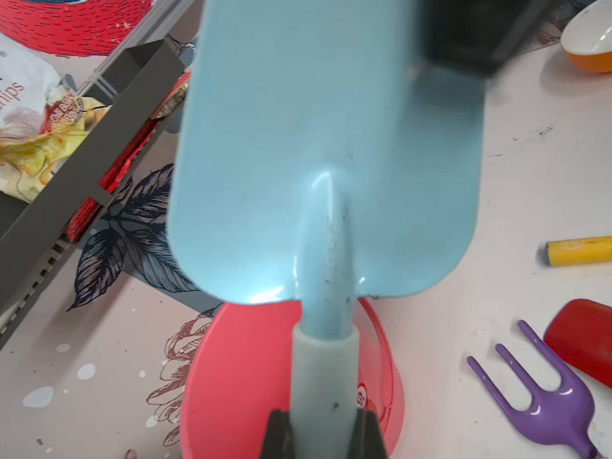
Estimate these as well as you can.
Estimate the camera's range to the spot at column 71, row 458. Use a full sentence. From the look of it, the spot at column 71, row 458 is 51.4 cm from the camera.
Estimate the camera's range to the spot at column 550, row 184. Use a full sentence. From the look of it, the spot at column 550, row 184 is 39.5 cm from the camera.
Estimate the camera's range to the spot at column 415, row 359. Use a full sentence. From the look of it, the spot at column 415, row 359 is 38.8 cm from the camera.
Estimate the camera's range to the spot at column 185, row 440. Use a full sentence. From the look of it, the spot at column 185, row 440 is 31.1 cm from the camera.
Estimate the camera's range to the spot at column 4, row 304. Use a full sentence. From the look of it, the spot at column 4, row 304 is 33.8 cm from the camera.
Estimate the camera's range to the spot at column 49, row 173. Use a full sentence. From the look of it, the spot at column 49, row 173 is 36.4 cm from the camera.
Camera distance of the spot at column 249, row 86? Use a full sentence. The spot at column 249, row 86 appears at a camera distance of 7.9 cm.
